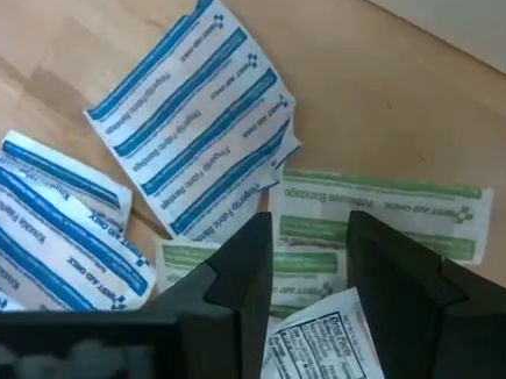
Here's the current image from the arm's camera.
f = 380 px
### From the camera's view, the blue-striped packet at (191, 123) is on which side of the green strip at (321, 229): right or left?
Left

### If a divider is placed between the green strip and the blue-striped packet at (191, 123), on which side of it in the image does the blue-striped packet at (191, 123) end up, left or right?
Left

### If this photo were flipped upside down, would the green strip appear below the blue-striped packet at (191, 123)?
No

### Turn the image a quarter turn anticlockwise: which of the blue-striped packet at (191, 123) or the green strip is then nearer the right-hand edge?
The green strip

